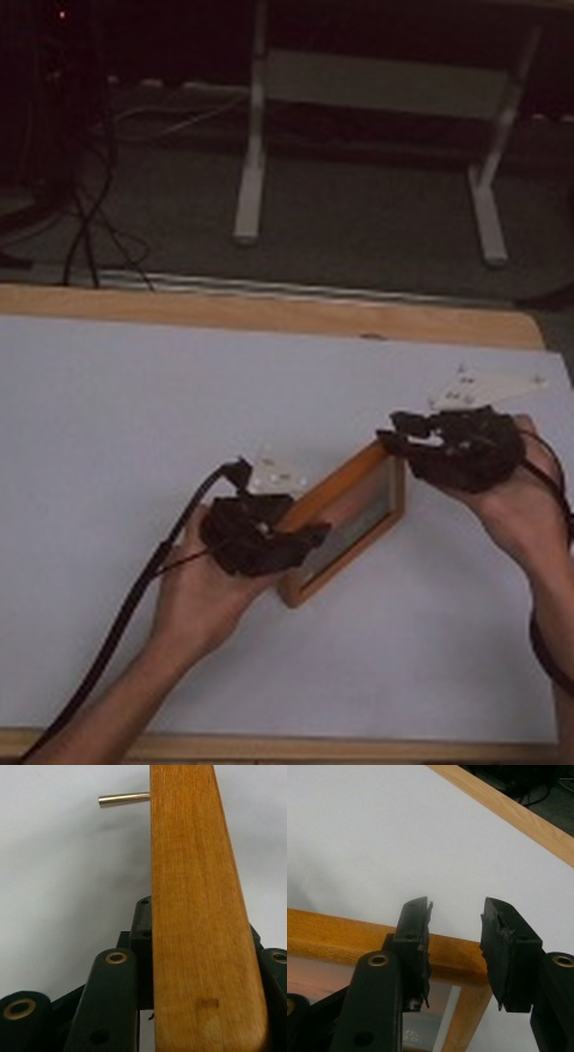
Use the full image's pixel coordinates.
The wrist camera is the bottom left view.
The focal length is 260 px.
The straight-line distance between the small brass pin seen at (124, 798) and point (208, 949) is 191 mm.
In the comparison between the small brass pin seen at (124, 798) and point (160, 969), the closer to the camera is point (160, 969).
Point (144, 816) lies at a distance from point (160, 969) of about 200 mm.
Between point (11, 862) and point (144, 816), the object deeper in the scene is point (144, 816).
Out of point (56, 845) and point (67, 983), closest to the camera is point (67, 983).
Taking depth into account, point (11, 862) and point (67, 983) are 103 mm apart.
